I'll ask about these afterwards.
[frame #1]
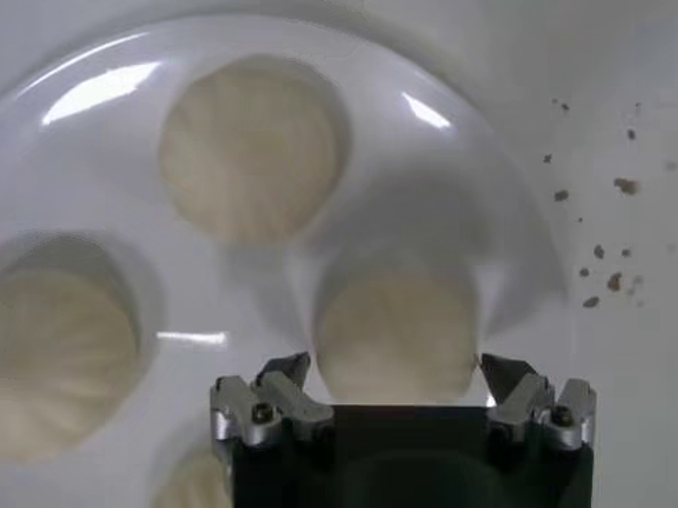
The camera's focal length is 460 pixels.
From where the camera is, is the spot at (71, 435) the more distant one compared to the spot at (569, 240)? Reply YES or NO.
NO
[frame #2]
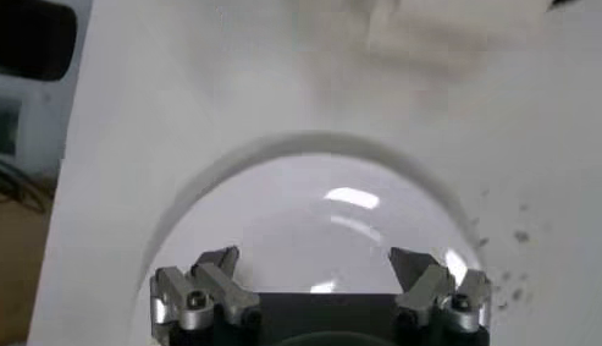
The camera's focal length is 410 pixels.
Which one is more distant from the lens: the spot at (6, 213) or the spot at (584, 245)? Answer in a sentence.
Looking at the spot at (6, 213) and the spot at (584, 245), the one further back is the spot at (6, 213).
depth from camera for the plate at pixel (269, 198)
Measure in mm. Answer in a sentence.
In this image, the depth of the plate at pixel (269, 198) is roughly 362 mm.
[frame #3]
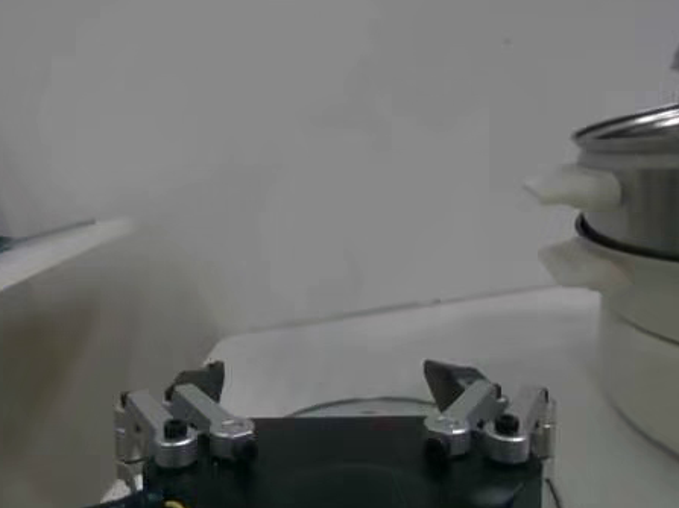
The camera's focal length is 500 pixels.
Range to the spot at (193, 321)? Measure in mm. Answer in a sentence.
The range from the camera to the spot at (193, 321) is 752 mm.
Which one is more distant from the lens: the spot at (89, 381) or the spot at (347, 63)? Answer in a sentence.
Comparing the spot at (347, 63) and the spot at (89, 381), the more distant object is the spot at (89, 381).
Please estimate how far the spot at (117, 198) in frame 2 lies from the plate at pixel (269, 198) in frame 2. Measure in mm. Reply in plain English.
Straight-line distance, the spot at (117, 198) in frame 2 to the plate at pixel (269, 198) in frame 2: 138 mm.
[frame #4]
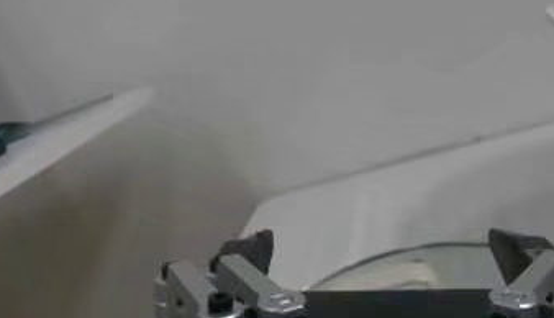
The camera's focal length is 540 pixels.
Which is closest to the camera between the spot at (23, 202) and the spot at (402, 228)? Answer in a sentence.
From the camera's viewpoint, the closer of the spot at (23, 202) and the spot at (402, 228) is the spot at (402, 228).
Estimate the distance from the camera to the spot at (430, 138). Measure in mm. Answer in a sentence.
In camera coordinates, the spot at (430, 138) has a depth of 713 mm.
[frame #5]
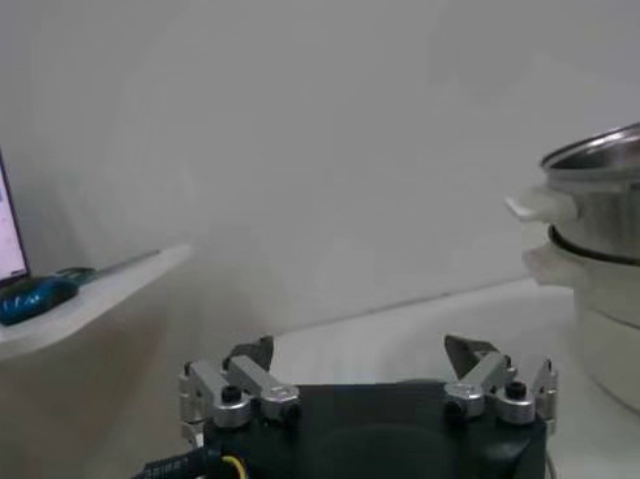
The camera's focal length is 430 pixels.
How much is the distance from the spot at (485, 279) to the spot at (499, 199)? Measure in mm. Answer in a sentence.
The segment joining the spot at (485, 279) and the spot at (499, 199) has a length of 132 mm.
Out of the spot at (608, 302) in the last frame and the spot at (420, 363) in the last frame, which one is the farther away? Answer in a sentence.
Between the spot at (608, 302) in the last frame and the spot at (420, 363) in the last frame, the one lying at greater depth is the spot at (420, 363) in the last frame.
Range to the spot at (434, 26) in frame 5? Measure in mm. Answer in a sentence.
The picture puts the spot at (434, 26) in frame 5 at a depth of 641 mm.
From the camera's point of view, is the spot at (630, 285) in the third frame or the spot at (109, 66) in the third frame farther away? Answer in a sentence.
Out of the spot at (109, 66) in the third frame and the spot at (630, 285) in the third frame, the one further from the camera is the spot at (109, 66) in the third frame.
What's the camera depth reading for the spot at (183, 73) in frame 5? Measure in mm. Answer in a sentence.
The spot at (183, 73) in frame 5 is at a depth of 725 mm.
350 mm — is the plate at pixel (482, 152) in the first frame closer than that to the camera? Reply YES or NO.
YES
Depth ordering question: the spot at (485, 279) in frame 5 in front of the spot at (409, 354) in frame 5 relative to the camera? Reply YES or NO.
NO
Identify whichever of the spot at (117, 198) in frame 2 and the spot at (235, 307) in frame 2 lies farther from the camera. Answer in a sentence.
Of the spot at (117, 198) in frame 2 and the spot at (235, 307) in frame 2, the camera is farther from the spot at (117, 198) in frame 2.
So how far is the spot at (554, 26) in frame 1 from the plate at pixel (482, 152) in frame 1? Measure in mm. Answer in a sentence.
The plate at pixel (482, 152) in frame 1 lies at a distance from the spot at (554, 26) in frame 1 of about 88 mm.
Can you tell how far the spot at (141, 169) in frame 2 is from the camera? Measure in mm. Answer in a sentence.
The depth at the spot at (141, 169) in frame 2 is 369 mm.
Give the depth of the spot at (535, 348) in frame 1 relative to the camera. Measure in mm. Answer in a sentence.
The spot at (535, 348) in frame 1 sits 235 mm from the camera.
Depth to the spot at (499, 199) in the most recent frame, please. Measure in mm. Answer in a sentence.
Measured from the camera, the spot at (499, 199) in the most recent frame is 673 mm away.
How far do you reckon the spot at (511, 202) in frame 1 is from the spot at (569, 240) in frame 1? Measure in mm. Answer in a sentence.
A string stretched from the spot at (511, 202) in frame 1 to the spot at (569, 240) in frame 1 would measure 49 mm.
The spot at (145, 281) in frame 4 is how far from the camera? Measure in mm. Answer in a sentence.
The spot at (145, 281) in frame 4 lies at roughly 904 mm from the camera.
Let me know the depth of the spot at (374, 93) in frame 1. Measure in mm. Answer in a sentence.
The spot at (374, 93) in frame 1 lies at roughly 219 mm from the camera.
